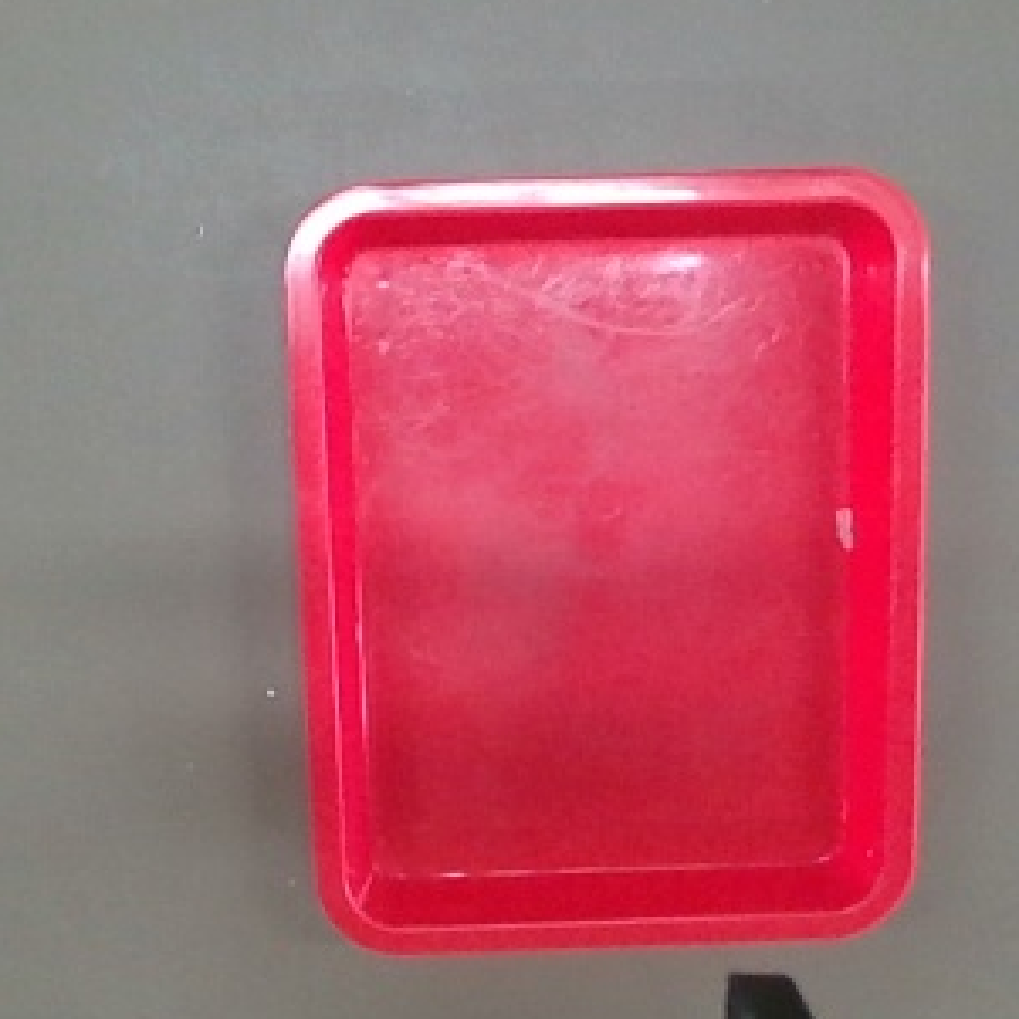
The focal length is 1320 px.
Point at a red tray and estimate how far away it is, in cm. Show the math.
Position in the image: (607, 553)
Edges: (603, 180), (632, 941)
Apparent size = √((632 - 603)² + (941 - 180)²) = 762 px
Physical size ≈ 33.0 cm
Depth = focal length × physical size / apparent size = 1320 × 33.0 / 762 = 57.2 cm
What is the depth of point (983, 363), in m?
0.575
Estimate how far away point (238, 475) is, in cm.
58.1
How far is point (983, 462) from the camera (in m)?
0.581
